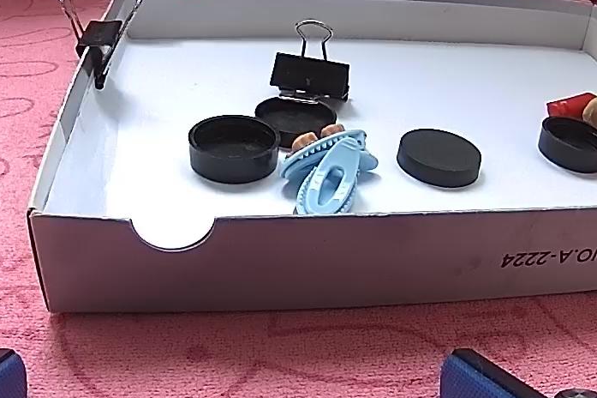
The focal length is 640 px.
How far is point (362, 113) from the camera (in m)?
0.281
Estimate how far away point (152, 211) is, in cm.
21.4
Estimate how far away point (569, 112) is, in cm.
28.0
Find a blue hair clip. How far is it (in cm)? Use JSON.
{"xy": [328, 170], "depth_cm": 21.5}
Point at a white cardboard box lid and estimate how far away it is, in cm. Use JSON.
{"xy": [414, 264], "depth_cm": 16.9}
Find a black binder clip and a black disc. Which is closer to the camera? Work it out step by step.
Black binder clip: pixel (311, 71), depth ≈ 27.4 cm
Black disc: pixel (439, 157), depth ≈ 23.6 cm
Depths: 23.6 < 27.4
Answer: black disc
